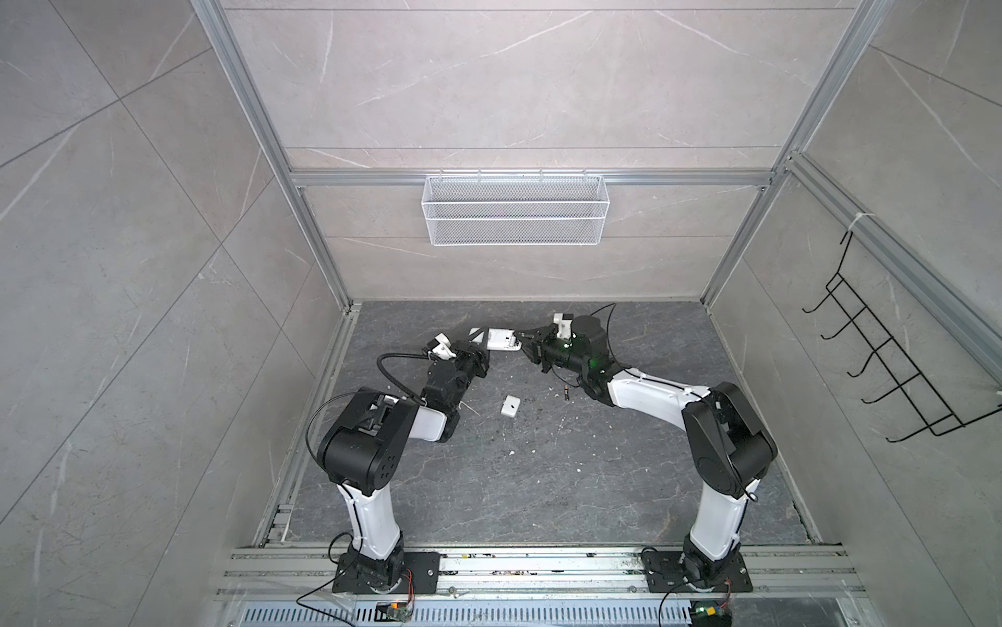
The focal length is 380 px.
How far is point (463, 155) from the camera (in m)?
0.905
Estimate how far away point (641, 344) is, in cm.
112.3
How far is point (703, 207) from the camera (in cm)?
101.6
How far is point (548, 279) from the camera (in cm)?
120.5
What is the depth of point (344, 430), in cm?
53.1
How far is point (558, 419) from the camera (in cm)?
97.2
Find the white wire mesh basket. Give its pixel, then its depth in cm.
(460, 218), 101.4 cm
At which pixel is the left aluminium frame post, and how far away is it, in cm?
(259, 113), 80.9 cm
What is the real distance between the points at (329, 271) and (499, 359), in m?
0.573
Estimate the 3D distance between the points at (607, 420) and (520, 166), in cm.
66.4
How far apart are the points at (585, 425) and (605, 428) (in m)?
0.050
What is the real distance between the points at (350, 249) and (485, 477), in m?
0.747
